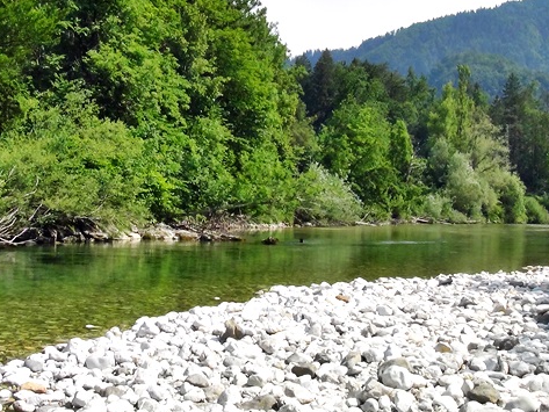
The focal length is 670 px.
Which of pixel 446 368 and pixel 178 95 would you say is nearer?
pixel 446 368

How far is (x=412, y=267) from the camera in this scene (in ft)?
66.1

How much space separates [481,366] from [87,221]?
2237 cm

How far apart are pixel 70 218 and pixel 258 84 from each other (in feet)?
62.7

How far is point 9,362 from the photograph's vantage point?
7110mm

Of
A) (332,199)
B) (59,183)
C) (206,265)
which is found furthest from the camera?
(332,199)

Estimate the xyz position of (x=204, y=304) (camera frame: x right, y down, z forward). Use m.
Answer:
(-1.26, 1.75, 11.89)

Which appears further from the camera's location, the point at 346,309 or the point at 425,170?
the point at 425,170

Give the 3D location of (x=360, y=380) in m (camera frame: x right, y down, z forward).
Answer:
(0.78, 1.60, 6.27)

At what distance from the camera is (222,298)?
496 inches

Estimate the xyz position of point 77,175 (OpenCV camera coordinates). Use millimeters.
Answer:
(-7467, -1147, 24690)

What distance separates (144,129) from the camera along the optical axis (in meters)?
30.9

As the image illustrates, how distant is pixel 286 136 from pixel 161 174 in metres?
21.7

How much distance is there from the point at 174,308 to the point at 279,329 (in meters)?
3.54

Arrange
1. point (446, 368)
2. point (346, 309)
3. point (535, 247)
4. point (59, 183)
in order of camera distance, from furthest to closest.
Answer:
1. point (535, 247)
2. point (59, 183)
3. point (346, 309)
4. point (446, 368)

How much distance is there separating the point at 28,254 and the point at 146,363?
14.7 metres

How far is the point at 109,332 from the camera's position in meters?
8.49

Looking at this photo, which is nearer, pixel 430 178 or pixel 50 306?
pixel 50 306

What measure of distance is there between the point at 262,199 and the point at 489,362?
31727mm

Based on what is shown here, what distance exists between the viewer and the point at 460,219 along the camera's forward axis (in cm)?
7141

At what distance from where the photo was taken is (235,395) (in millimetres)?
5855

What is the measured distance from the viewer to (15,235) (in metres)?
23.6

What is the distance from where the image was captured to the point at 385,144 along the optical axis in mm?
68533
